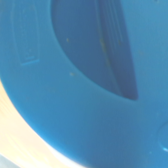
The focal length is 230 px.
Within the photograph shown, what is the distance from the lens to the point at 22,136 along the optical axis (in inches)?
18.04

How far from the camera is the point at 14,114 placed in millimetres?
434

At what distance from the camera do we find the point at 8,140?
1.488 feet

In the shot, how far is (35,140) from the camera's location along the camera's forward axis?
469 mm

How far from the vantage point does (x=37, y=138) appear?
1.535 ft

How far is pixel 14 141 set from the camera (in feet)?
1.501

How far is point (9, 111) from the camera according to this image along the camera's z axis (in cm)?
42.9

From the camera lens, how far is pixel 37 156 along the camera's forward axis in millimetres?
488
